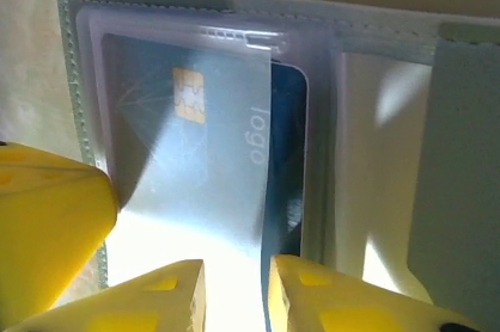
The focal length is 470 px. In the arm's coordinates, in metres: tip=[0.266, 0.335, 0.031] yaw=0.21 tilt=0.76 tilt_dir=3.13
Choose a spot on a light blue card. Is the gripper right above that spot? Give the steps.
Light blue card: at (191, 157)
Spot straight below the gripper: (259, 265)
Gap right in the image ~ -0.017 m
Gap up in the image ~ 0.020 m
Image right, in the arm's axes = (cos(yaw), sin(yaw)) = (cos(0.21), sin(0.21)) = (0.978, 0.208)
Image up, in the arm's axes = (-sin(yaw), cos(yaw)) = (-0.208, 0.978)
Move = gap right * image right + gap up * image up = -0.017 * (0.978, 0.208) + 0.020 * (-0.208, 0.978) = (-0.021, 0.016) m
Goal = tip + move = (0.266, 0.335) + (-0.021, 0.016) = (0.245, 0.351) m
Distance to move = sqrt((-0.021)**2 + 0.016**2) = 0.026 m
Lined up (within 0.02 m)? 0.026 >= 0.02, so no
